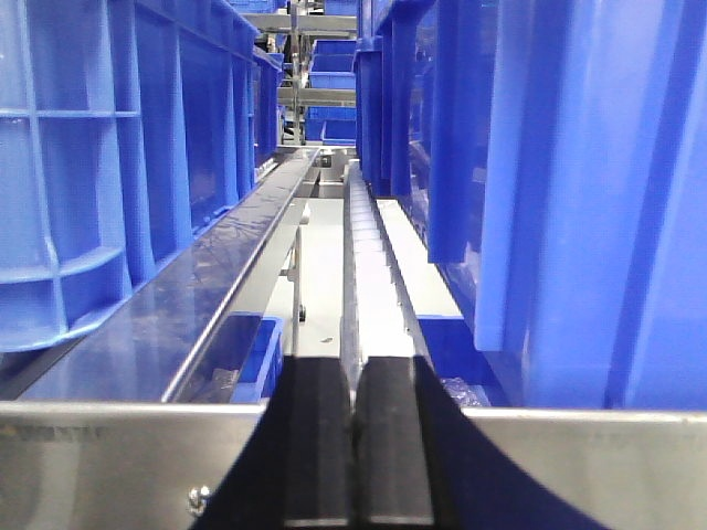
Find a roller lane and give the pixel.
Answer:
(365, 244)

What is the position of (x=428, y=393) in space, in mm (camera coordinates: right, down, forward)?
(13, 26, 95)

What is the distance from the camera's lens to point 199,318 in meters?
0.219

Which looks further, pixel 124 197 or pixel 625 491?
pixel 124 197

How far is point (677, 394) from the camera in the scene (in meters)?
0.184

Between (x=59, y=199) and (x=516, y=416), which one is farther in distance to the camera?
(x=59, y=199)

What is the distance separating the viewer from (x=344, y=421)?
0.280ft

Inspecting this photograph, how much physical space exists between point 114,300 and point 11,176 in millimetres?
72

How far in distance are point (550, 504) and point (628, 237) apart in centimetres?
12.2

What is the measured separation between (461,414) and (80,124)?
0.602 ft

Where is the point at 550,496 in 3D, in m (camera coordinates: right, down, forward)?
(0.025, 0.031, 0.067)

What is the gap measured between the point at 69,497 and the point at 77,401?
29 mm

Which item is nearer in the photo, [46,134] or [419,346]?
[46,134]

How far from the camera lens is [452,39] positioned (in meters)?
0.257

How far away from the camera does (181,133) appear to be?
0.315m

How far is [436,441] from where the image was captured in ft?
0.260

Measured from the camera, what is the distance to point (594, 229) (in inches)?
6.38

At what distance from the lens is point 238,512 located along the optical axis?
6.6 centimetres
